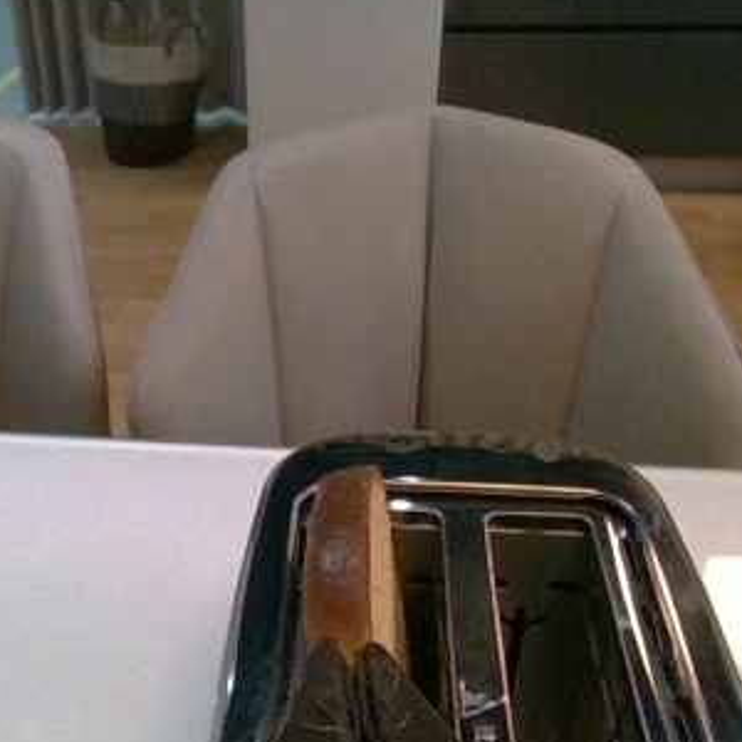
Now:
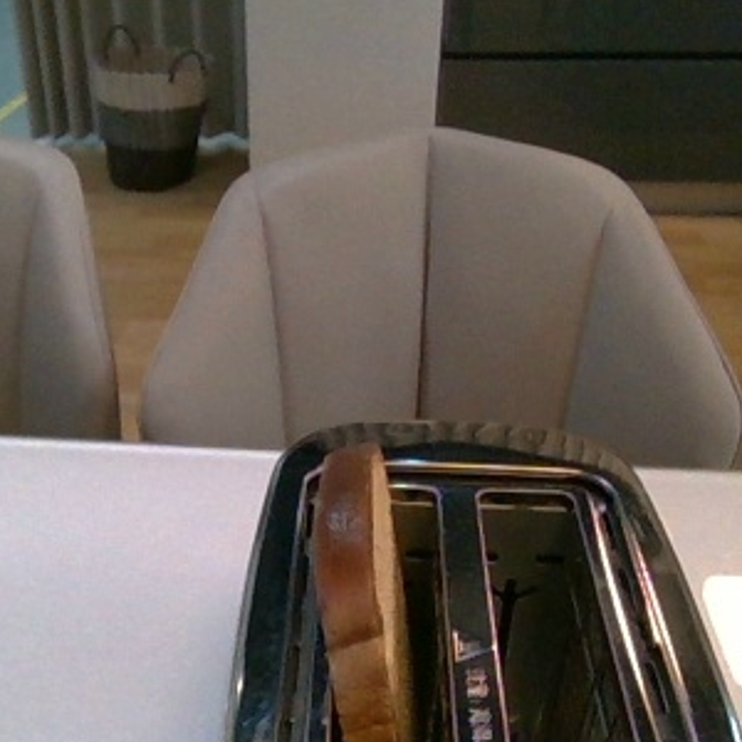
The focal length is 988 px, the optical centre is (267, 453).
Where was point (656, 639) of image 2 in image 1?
[685, 688]
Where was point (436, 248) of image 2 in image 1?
[439, 233]
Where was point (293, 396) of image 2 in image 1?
[288, 389]
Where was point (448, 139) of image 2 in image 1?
[453, 118]
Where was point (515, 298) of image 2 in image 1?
[522, 285]
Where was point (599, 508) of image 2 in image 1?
[619, 533]
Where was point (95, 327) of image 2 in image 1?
[83, 316]
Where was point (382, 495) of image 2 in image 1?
[380, 524]
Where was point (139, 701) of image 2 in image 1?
[125, 720]
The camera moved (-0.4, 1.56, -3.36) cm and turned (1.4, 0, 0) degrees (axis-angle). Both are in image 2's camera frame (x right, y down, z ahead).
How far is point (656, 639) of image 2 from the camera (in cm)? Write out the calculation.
Same point in image 1: (685, 688)
Lens distortion: small
With the camera's turn undone = (685, 688) rotated by (-1.4, 0, 0) degrees = (688, 714)
Parallax in y = 714 − 639 = 75 px
Pixels from centre = 714 − 453 = 261 px
Depth = (focal length × move down − pixels from centre × move ahead) ÷ parallax = (988 × 1.56 − 261 × (-3.36)) ÷ 75 = (1541.28 − (-876.96)) ÷ 75 = 2418.24 ÷ 75 = 32.2 cm
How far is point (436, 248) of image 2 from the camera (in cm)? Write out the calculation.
Same point in image 1: (439, 233)
Lens distortion: small
With the camera's turn undone = (439, 233) rotated by (-1.4, 0, 0) degrees = (438, 258)
Parallax in y = 258 − 248 = 10 px
Pixels from centre = 258 − 453 = -195 px
Depth = (focal length × move down − pixels from centre × move ahead) ÷ parallax = (988 × 1.56 − (-195) × (-3.36)) ÷ 10 = (1541.28 − 655.2) ÷ 10 = 886.08 ÷ 10 = 88.6 cm
